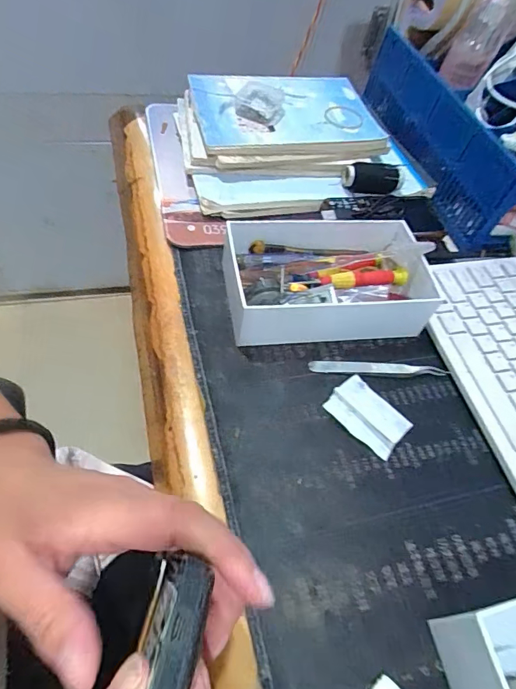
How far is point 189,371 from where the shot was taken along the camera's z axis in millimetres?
356

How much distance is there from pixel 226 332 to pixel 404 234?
0.195 meters

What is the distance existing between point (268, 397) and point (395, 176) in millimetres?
279

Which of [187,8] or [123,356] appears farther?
[123,356]

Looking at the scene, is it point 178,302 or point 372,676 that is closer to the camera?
point 372,676

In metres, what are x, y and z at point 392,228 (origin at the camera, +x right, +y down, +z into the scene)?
(0.125, -0.108, 0.422)

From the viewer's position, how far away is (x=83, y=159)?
0.954 m

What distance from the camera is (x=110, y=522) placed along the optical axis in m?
0.179

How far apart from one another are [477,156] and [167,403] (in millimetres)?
389

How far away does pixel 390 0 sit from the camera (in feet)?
2.784

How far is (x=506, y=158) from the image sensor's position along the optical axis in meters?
0.428

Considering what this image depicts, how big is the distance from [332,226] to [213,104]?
21.5 centimetres

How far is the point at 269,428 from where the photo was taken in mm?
335

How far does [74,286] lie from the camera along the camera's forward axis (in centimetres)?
123.1

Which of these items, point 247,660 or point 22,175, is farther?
point 22,175

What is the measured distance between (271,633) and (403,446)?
15.9 cm

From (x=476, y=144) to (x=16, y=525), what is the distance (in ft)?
1.640

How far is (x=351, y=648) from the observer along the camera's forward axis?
26.8 cm

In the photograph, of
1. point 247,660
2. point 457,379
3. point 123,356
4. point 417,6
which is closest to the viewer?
point 247,660

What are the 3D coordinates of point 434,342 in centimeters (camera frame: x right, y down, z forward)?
(15.6, -0.2, 40.3)

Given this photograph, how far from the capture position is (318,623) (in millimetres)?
272

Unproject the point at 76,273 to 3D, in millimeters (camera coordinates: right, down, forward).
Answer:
(-484, -190, 1174)

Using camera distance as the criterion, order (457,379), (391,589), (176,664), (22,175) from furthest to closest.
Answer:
(22,175) → (457,379) → (391,589) → (176,664)
